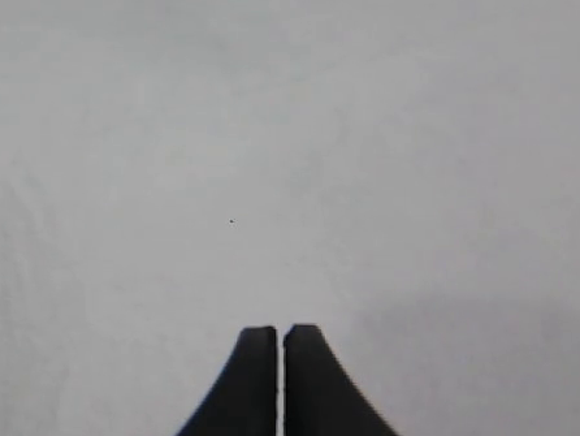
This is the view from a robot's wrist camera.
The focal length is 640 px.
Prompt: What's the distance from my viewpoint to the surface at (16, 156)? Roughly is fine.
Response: 31 centimeters

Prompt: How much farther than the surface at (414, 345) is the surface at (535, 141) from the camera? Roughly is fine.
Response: 6 centimeters

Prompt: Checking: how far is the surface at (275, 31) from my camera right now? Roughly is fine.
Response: 36 centimeters

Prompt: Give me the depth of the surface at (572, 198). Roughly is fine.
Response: 27 centimeters

